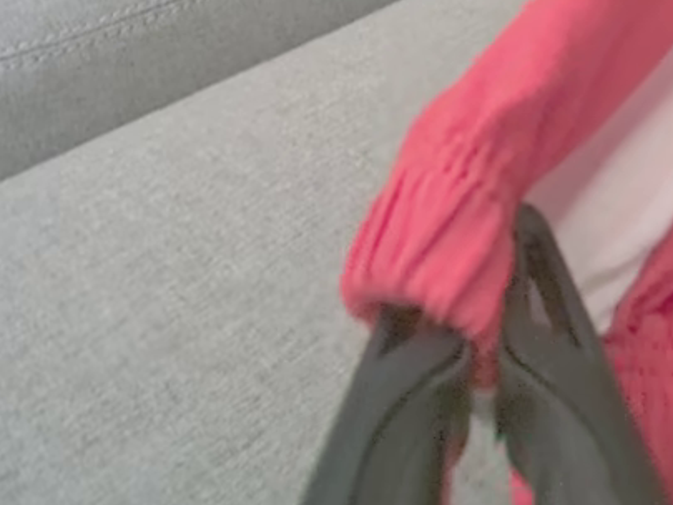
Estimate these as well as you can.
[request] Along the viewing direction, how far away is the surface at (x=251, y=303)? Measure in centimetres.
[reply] Approx. 20.6 centimetres
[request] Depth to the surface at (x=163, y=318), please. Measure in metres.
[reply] Approx. 0.209 metres
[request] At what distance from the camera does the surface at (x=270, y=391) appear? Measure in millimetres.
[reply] Approx. 186 millimetres
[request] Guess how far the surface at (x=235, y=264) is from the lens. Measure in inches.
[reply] Approx. 8.5 inches
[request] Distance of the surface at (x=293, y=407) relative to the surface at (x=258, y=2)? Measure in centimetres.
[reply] Approx. 29.9 centimetres
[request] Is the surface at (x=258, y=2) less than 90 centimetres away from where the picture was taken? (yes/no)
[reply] Yes
